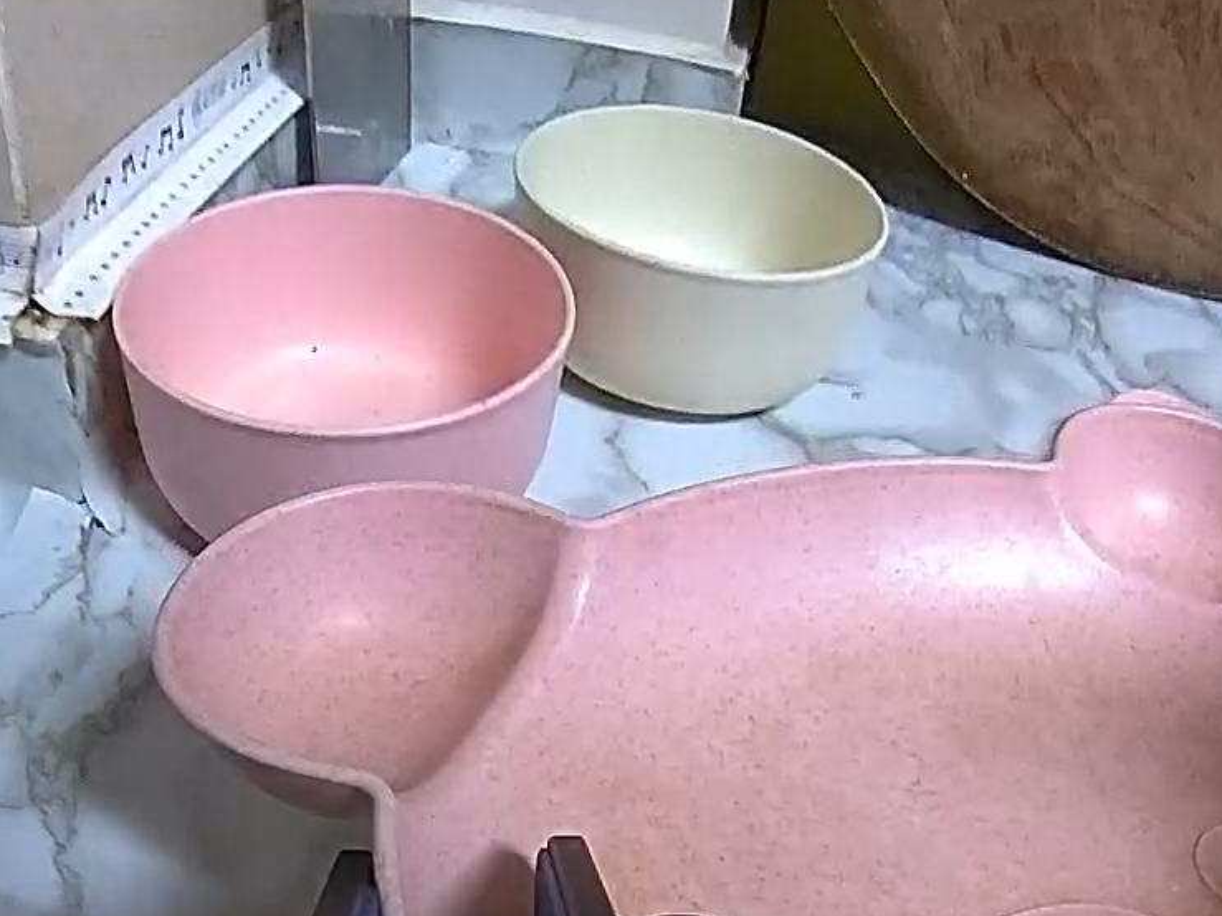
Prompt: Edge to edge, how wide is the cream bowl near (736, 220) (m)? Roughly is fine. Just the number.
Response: 0.10

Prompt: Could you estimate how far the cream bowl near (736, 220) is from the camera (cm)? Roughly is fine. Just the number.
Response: 40

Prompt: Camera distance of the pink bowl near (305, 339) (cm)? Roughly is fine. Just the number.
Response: 35

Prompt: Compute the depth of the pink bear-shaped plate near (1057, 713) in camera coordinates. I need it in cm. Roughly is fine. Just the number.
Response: 20

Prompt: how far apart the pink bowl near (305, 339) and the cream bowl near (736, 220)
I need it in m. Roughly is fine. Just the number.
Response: 0.16

